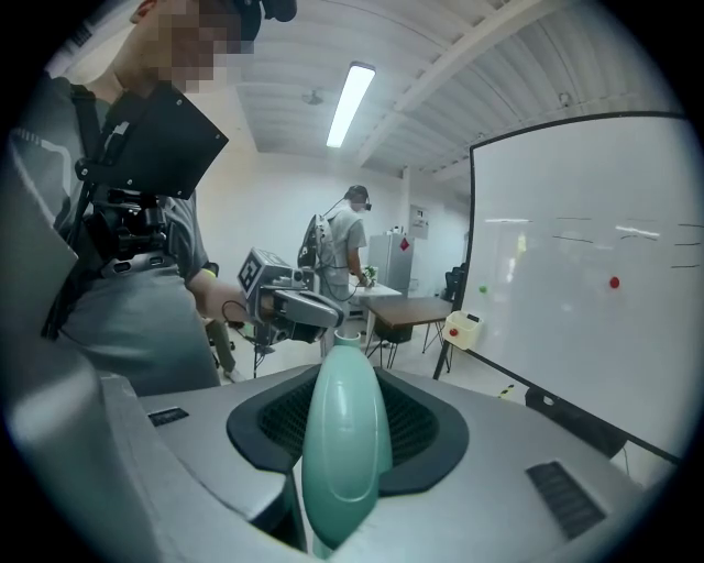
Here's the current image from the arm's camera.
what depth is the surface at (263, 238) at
2.56 metres
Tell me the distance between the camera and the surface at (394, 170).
3.08 metres
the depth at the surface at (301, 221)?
2.71 metres
